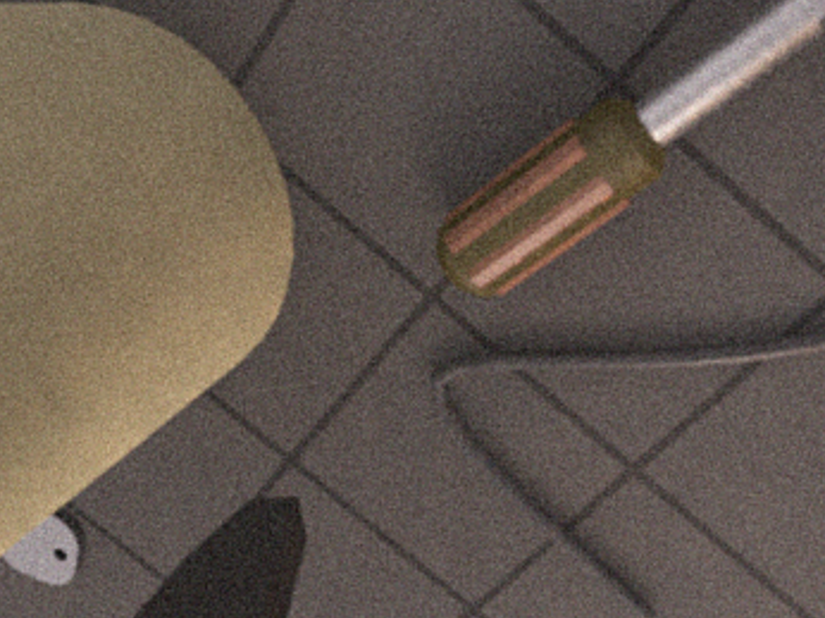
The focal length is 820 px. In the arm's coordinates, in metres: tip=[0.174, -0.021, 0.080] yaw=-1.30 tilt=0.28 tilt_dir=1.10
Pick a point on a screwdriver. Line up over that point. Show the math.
Screwdriver: pixel (633, 137)
Spot straight below the gripper: (614, 367)
Error right in the picture ≈ 0.003 m
Error up in the picture ≈ 0.047 m
Picture right, in the arm's axes = (cos(yaw), sin(yaw)) = (cos(-1.30), sin(-1.30)) = (0.267, -0.964)
Picture up, in the arm's axes = (-sin(yaw), cos(yaw)) = (0.964, 0.267)
Move = error right · picture right + error up · picture up = 0.003 · (0.267, -0.964) + 0.047 · (0.964, 0.267) = (0.046, 0.010) m
Target = tip + move = (0.174, -0.021) + (0.046, 0.010) = (0.220, -0.011) m
Length of the move = √(0.046² + 0.010²) = 0.047 m
Lined up before the move (within 0.02 m)? 0.047 ≥ 0.02, so no
